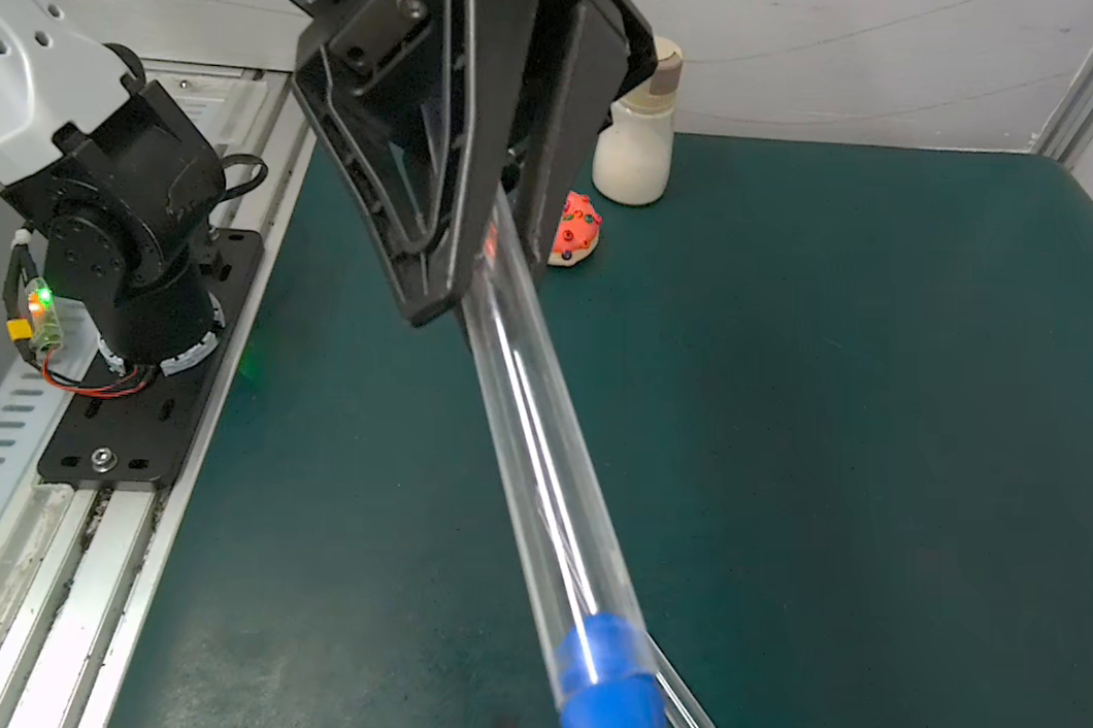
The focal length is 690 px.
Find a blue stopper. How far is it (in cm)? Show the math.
Position in the image: (614, 714)
Endpoints: (561, 720), (655, 683)
Span in the image = √((655 - 561)² + (720 - 683)²) = 101 px
Actual span ≈ 1.6 cm
Distance from the camera = focal length · actual span / span in the image = 690 · 1.6 / 101 = 10.9 cm
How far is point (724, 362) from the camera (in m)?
0.50
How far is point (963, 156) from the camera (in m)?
0.72
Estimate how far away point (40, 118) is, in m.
0.32
